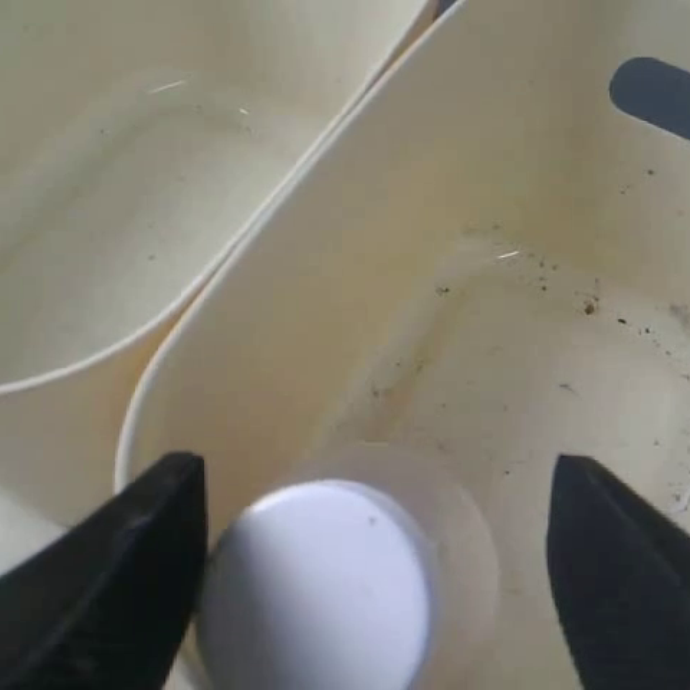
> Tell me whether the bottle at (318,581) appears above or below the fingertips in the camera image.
below
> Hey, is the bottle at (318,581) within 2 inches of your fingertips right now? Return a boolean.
true
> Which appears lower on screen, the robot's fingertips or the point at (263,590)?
the point at (263,590)
